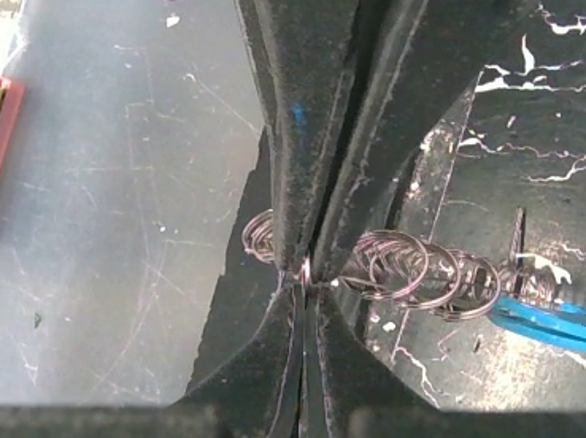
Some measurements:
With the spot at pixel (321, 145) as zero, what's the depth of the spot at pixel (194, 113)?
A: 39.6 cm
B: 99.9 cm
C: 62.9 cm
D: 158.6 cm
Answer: A
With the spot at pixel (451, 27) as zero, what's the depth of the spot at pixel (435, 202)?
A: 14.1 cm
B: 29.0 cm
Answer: B
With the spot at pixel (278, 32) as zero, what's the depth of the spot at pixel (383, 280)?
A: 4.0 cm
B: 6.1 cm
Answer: B
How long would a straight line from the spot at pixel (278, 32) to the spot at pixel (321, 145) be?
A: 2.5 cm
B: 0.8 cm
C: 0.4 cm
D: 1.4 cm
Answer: A
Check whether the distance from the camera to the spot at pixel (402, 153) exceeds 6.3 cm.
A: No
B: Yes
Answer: B
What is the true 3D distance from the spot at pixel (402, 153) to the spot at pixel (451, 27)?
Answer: 2.7 cm
